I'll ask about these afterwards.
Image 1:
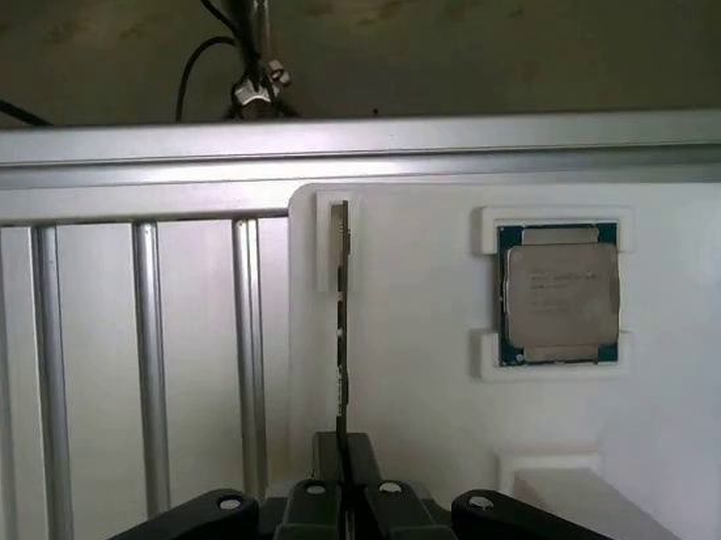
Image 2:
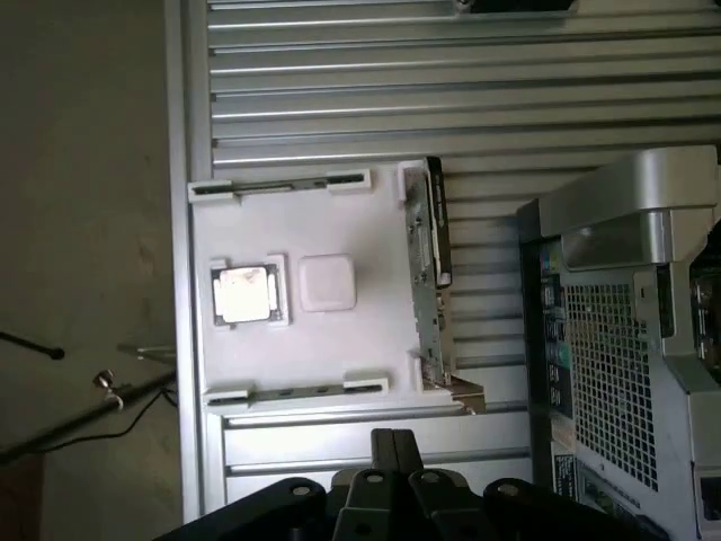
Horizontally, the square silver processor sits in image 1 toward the right.
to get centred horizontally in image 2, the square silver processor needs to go right.
